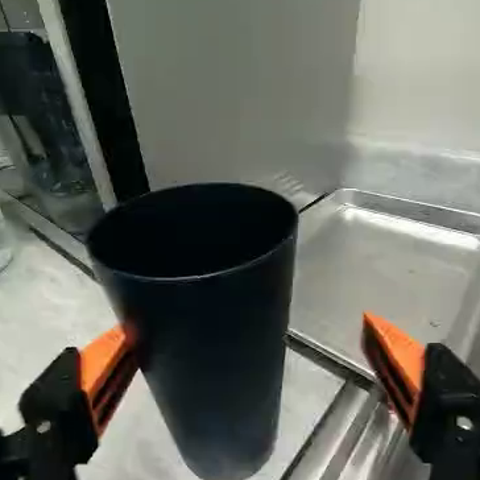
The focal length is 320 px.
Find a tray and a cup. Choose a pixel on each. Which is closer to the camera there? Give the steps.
Tray: at (412, 263), depth ≈ 38.5 cm
Cup: at (194, 260), depth ≈ 19.1 cm
Depths: 19.1 < 38.5
Answer: cup
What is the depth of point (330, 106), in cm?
41.7
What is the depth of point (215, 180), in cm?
29.7
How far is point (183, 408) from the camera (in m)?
0.149
